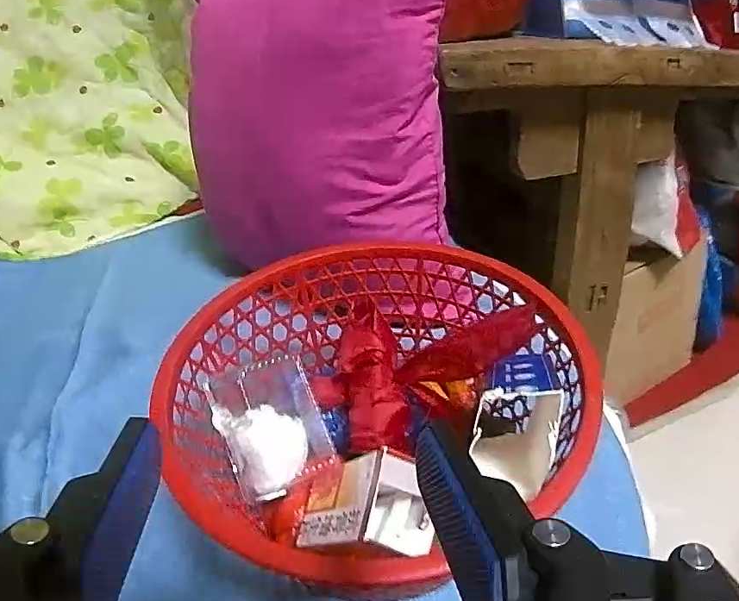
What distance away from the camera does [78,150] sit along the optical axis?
0.950m

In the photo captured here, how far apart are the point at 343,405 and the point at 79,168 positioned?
2.910ft

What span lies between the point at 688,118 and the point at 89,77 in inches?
51.51

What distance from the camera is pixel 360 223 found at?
0.435 m

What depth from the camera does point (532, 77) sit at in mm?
456

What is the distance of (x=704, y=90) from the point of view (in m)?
0.556

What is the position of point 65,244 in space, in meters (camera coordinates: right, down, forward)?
(-0.571, -0.106, 0.885)

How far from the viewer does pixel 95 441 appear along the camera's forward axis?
408 millimetres

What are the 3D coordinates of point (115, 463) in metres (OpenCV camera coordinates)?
(-0.051, 0.035, 0.097)

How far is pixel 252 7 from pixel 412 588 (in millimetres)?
495

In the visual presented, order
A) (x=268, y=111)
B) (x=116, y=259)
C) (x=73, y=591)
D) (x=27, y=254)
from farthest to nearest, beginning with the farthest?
(x=27, y=254)
(x=116, y=259)
(x=268, y=111)
(x=73, y=591)

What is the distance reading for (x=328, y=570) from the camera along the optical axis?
0.186 metres

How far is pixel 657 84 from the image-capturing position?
50.7cm

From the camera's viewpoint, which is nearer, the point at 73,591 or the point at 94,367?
the point at 73,591

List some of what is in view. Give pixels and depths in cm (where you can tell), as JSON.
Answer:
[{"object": "red mesh basket", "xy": [360, 253]}, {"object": "wooden bench", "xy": [660, 71], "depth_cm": 50.1}, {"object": "knotted red bag", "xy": [373, 385], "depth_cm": 31.7}]

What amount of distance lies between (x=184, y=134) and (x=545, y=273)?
28.78 inches

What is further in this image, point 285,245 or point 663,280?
point 663,280

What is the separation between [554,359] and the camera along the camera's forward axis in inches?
11.76
